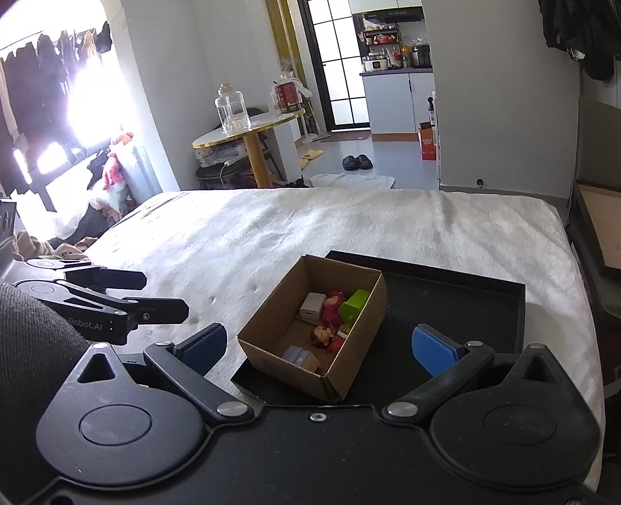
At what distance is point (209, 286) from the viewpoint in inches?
25.94

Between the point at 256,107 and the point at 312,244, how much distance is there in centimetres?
154.8

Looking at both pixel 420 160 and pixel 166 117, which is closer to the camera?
pixel 166 117

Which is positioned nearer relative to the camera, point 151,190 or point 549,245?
point 549,245

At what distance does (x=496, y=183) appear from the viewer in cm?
147.1

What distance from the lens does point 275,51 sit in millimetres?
1965

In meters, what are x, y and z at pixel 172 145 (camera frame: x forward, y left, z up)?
(1.639, 0.960, 0.714)

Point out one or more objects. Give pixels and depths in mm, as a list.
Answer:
- tray [458,311]: 449 mm
- charger [313,305]: 495 mm

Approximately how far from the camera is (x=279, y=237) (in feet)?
2.569

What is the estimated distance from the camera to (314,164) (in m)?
2.576

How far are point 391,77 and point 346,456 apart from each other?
2933mm

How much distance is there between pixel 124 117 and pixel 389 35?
2826 millimetres

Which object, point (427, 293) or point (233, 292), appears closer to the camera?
point (427, 293)

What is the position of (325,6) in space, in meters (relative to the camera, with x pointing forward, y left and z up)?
(2.404, -0.080, 2.819)

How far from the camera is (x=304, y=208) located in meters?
0.897

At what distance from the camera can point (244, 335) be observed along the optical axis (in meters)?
0.400

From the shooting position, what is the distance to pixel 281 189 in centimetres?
104.9

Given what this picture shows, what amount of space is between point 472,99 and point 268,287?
1.468 m
